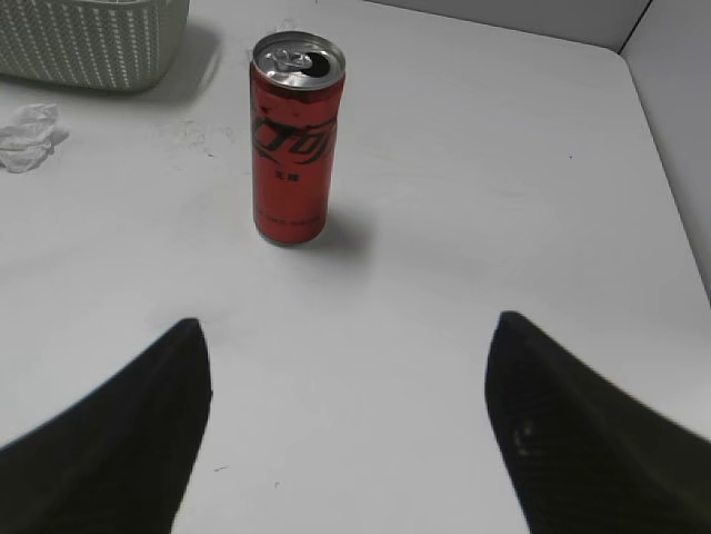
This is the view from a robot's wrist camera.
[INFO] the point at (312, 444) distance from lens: 12.5in.
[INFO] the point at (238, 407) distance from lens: 12.8in.
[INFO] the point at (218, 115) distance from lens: 18.7in.
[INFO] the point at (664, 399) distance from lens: 14.3in.
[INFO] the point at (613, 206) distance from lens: 18.4in.
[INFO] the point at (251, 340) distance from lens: 13.8in.
